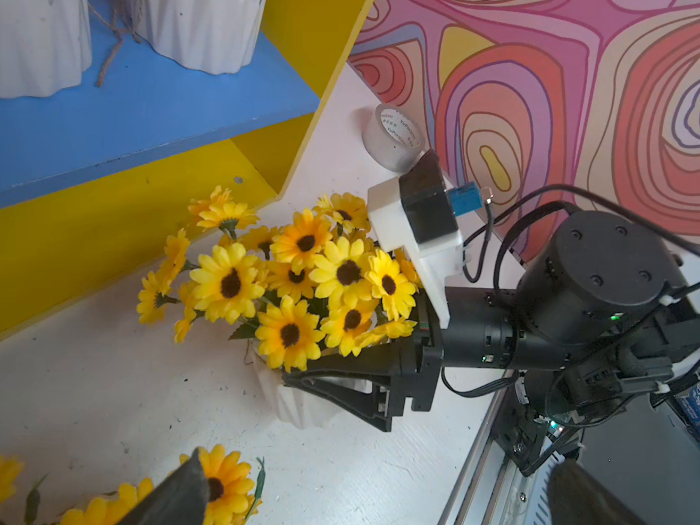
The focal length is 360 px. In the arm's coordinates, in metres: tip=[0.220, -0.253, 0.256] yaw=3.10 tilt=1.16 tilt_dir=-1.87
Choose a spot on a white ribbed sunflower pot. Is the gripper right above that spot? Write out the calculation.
White ribbed sunflower pot: at (194, 5)
Spot straight below the gripper: (211, 524)
Offset right in the picture ≈ -0.110 m
Offset up in the picture ≈ 0.258 m
Picture right, in the arm's axes = (cos(yaw), sin(yaw)) = (cos(3.10), sin(3.10)) = (-0.999, 0.042)
Picture up, in the arm's axes = (-sin(yaw), cos(yaw)) = (-0.042, -0.999)
Move = offset right × picture right + offset up × picture up = -0.110 × (-0.999, 0.042) + 0.258 × (-0.042, -0.999) = (0.099, -0.262) m
Goal = tip + move = (0.220, -0.253) + (0.099, -0.262) = (0.319, -0.515) m
Length of the move = √(0.099² + (-0.262)²) = 0.280 m
Lined up (within 0.02 m)? 0.280 ≥ 0.02, so no
